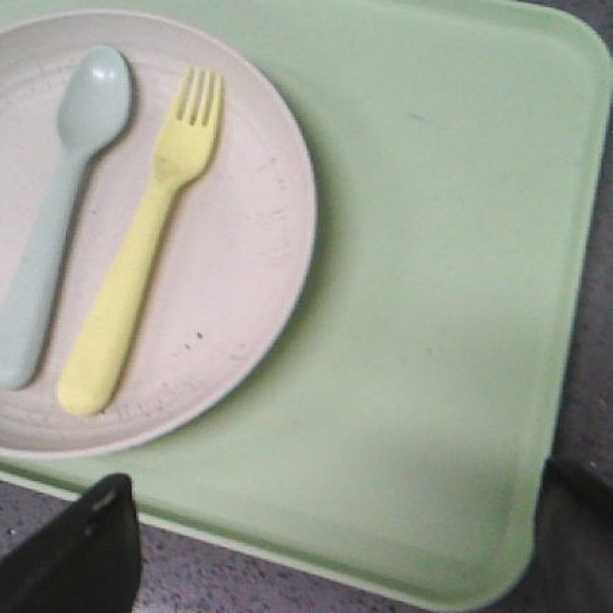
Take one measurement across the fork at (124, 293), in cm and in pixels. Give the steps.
True size: about 16.4 cm
Edge pixels: (75, 414), (214, 74)
Size in pixels = sqrt((214 - 75)^2 + (414 - 74)^2) = 367 px
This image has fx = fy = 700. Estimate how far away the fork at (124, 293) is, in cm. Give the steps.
Distance from the camera = focal length * true size / size in pixels = 700 * 16.4 / 367 = 31.3 cm
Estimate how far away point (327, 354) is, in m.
0.297
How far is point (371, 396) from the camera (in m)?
0.291
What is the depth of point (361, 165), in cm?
32.3
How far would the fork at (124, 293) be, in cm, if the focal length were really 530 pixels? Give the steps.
Distance from the camera = focal length * true size / size in pixels = 530 * 16.4 / 367 = 23.7 cm
